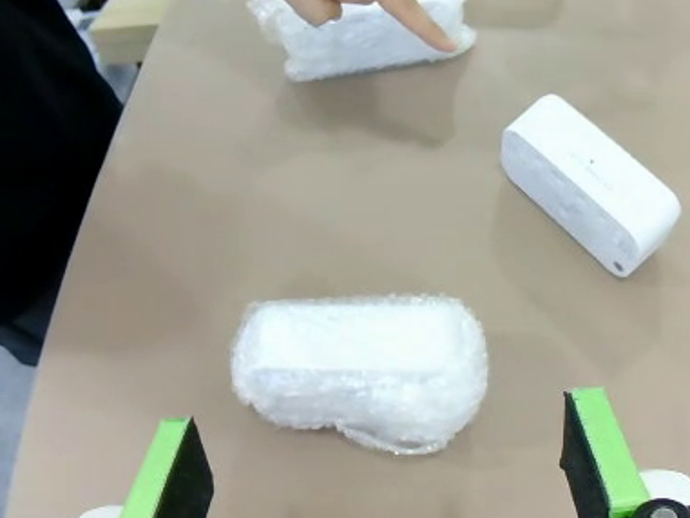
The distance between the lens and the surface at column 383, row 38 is 0.537 meters.
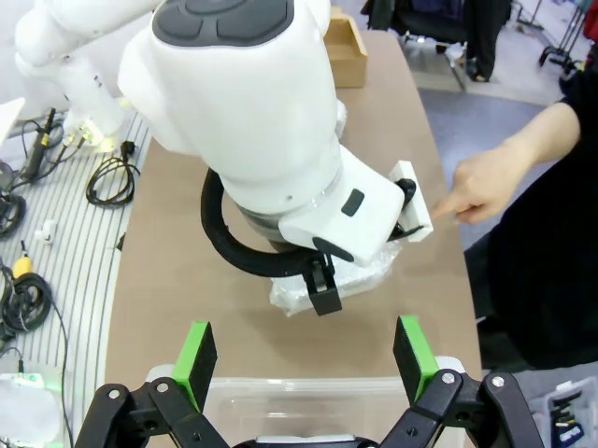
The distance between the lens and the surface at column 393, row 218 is 0.233 meters.
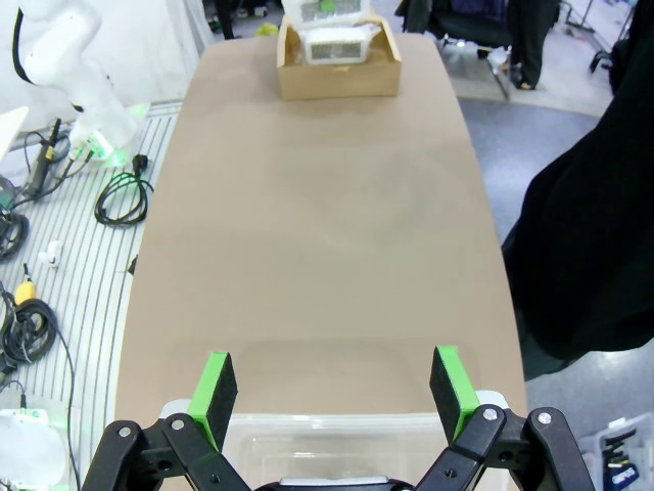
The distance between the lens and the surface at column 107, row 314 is 0.667 meters.
